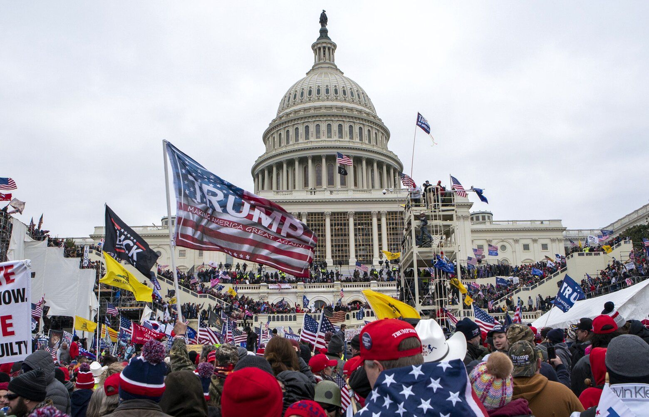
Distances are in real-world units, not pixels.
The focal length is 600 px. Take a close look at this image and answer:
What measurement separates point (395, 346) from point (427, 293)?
31.2m

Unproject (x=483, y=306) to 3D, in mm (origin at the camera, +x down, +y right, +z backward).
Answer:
(6585, 10741, -40531)

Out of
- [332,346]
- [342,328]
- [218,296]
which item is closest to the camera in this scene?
[332,346]

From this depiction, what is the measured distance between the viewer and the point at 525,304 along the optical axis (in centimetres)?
4491

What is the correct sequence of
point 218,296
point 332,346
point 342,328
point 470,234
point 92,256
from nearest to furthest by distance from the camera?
point 332,346
point 342,328
point 218,296
point 92,256
point 470,234

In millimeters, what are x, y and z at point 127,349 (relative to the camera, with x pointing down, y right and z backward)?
(3209, -4475, -13641)

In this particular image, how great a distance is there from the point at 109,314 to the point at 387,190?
42.7 metres

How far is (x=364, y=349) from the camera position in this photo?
3.51 meters

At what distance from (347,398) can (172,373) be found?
1540 mm

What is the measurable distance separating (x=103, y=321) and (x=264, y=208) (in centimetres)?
2881

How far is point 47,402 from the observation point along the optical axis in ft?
19.0

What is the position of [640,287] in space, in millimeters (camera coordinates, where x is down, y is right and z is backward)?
(2136, 8548, -16266)

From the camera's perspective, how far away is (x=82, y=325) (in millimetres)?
19484

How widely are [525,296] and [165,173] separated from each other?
3923 cm

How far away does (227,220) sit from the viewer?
12.1 metres

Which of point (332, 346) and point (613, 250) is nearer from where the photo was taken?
point (332, 346)

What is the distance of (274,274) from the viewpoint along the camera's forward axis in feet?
183

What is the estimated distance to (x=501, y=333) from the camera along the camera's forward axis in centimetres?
743

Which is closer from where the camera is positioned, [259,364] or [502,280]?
[259,364]

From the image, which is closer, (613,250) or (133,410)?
(133,410)

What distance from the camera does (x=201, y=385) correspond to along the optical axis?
5402 millimetres

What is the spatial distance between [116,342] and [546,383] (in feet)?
62.3

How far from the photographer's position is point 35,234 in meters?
35.2
